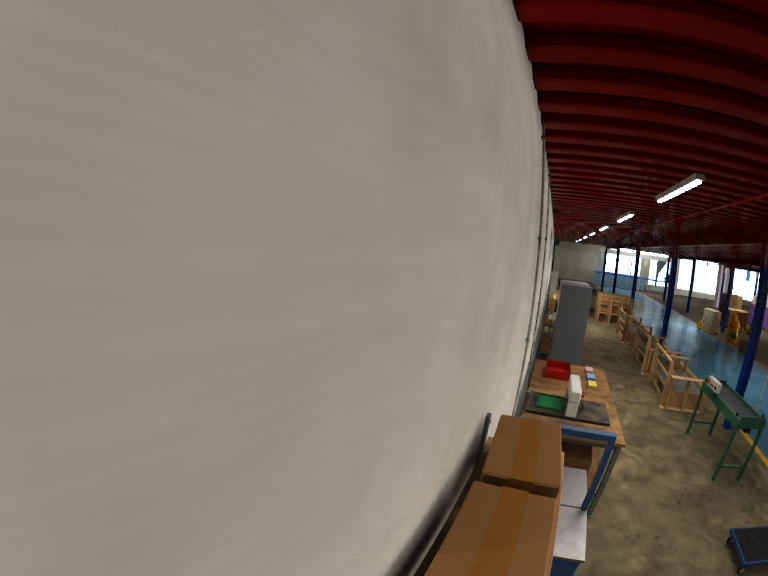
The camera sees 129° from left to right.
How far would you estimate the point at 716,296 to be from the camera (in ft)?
52.304

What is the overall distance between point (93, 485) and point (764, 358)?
13209mm

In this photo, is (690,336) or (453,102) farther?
(690,336)

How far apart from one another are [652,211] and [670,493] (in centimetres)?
373.3

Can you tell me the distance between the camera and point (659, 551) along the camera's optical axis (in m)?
1.545

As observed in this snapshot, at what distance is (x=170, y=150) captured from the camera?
89 mm

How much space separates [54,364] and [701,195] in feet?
13.468

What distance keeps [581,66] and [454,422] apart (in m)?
1.495

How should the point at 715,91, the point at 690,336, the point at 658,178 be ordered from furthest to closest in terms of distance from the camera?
1. the point at 690,336
2. the point at 658,178
3. the point at 715,91

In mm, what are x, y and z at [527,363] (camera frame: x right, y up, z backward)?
(1310, -689, -2885)

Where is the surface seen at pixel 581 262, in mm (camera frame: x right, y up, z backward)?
(17143, 2213, -26255)

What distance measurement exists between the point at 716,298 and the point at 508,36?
1090.03 inches

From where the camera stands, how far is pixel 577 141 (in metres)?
1.853

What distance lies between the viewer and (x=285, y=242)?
14.5 cm

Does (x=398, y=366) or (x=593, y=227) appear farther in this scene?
(x=593, y=227)

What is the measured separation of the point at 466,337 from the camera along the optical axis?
0.469 m

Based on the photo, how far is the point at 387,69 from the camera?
19.6 centimetres

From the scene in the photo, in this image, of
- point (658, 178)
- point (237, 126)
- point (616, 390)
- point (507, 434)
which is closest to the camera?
point (237, 126)

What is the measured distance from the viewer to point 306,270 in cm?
16.0

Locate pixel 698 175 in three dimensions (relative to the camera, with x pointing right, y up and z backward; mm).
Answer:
(2369, 847, -1700)

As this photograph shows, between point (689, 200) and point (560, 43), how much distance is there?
3.158m

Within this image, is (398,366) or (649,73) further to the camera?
(649,73)

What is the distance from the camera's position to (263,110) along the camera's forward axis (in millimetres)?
120
